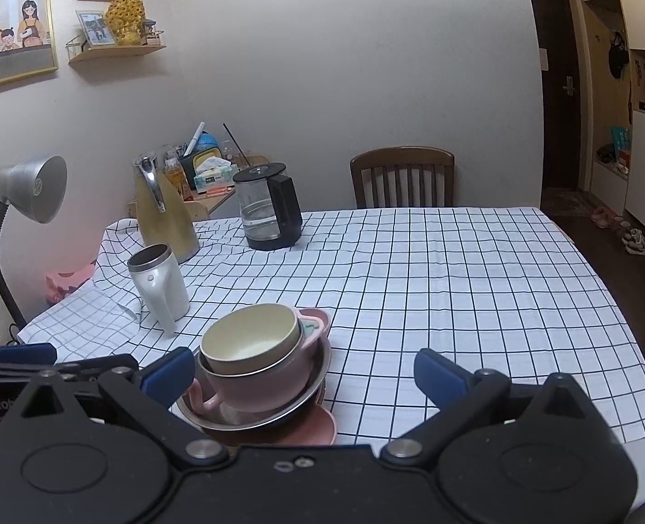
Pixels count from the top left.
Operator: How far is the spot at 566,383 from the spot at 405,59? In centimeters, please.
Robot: About 142.2 centimeters, straight-line.
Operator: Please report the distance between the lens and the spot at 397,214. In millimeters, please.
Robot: 852 millimeters.
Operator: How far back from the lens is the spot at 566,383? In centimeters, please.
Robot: 7.5 centimeters, roughly.
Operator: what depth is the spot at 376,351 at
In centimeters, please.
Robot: I'd estimate 46.5 centimeters.
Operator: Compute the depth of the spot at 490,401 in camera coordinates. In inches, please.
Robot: Approximately 2.9 inches.
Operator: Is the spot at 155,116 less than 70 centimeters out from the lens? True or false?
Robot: False
